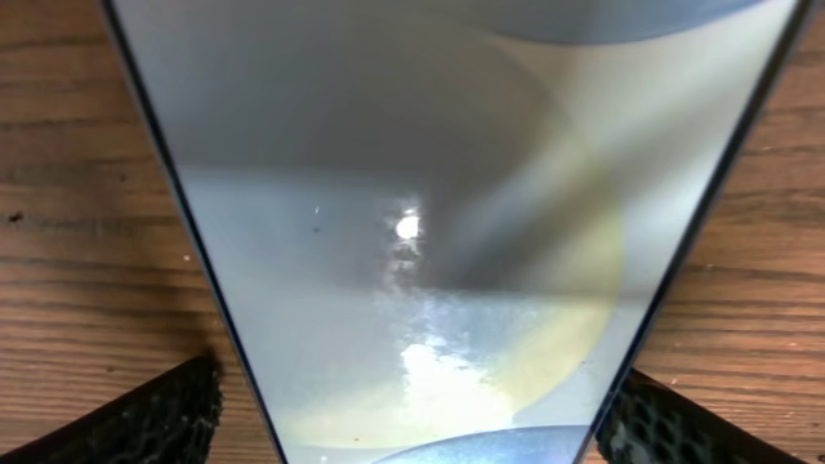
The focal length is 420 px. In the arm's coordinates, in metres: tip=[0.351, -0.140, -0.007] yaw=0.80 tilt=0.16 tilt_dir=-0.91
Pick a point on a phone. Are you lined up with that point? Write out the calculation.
Phone: pixel (447, 160)
Going straight down, the gripper lands at: (409, 381)
Offset right in the image ~ 0.006 m
Offset up in the image ~ 0.056 m
Image right, in the arm's axes = (cos(yaw), sin(yaw)) = (cos(0.80), sin(0.80)) = (0.697, 0.717)
Image up, in the arm's axes = (-sin(yaw), cos(yaw)) = (-0.717, 0.697)
Move = offset right * image right + offset up * image up = 0.006 * (0.697, 0.717) + 0.056 * (-0.717, 0.697) = (-0.036, 0.043) m
Goal = tip + move = (0.351, -0.140) + (-0.036, 0.043) = (0.315, -0.097) m
Length of the move = sqrt((-0.036)**2 + 0.043**2) = 0.056 m
Lined up (within 0.02 m)? 0.056 >= 0.02, so no
